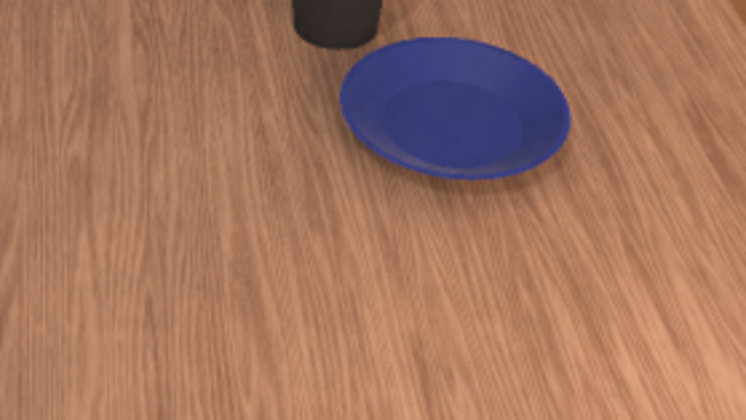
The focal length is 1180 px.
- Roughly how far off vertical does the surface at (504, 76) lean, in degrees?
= 58
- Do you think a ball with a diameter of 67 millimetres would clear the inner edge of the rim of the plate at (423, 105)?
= Yes
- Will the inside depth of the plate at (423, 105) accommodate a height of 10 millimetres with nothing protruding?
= Yes
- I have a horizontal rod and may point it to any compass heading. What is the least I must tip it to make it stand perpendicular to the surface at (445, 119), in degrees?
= 90
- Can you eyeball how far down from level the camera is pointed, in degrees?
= 42
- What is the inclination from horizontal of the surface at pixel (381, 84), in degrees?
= 31
